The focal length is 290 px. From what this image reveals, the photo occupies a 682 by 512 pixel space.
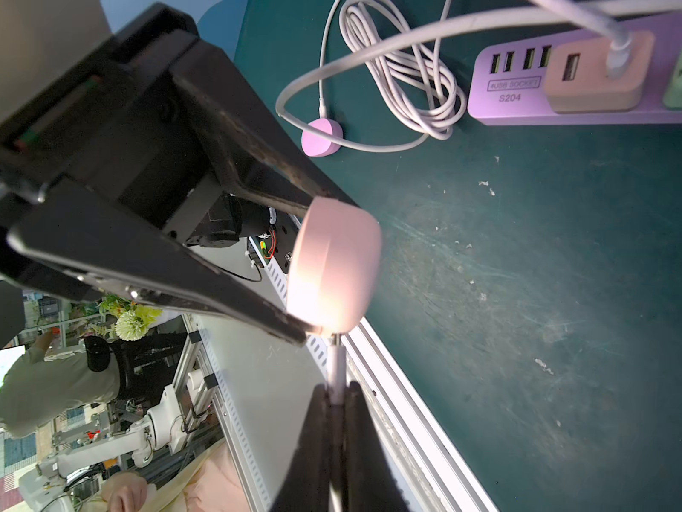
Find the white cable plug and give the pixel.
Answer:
(334, 362)

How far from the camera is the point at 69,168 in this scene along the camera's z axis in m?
0.074

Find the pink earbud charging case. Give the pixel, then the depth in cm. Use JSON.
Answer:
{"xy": [332, 266], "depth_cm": 8.0}

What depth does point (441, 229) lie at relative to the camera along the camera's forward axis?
0.290 m

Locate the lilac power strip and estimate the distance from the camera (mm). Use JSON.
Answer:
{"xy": [511, 102], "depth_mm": 211}

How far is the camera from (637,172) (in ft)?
0.640

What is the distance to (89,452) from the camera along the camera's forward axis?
830 mm

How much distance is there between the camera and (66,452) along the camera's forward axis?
0.808 m

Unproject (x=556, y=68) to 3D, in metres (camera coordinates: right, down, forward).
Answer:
(0.120, -0.097, 0.158)

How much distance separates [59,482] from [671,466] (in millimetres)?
1186

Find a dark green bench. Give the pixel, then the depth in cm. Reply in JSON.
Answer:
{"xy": [564, 288], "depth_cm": 23.0}

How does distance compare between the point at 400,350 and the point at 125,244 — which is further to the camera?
the point at 400,350

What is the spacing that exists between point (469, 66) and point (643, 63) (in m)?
0.140

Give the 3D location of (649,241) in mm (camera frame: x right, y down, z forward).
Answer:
(203, -9, 196)

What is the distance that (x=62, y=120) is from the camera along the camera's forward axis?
0.077 meters

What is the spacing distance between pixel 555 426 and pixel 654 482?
0.055m

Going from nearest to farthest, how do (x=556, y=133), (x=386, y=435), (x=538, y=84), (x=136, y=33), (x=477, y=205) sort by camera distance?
(x=136, y=33) < (x=538, y=84) < (x=556, y=133) < (x=477, y=205) < (x=386, y=435)

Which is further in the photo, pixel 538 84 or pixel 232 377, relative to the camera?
pixel 232 377

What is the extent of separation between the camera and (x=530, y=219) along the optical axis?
0.239 meters

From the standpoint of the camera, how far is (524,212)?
241mm

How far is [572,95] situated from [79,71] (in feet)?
0.724
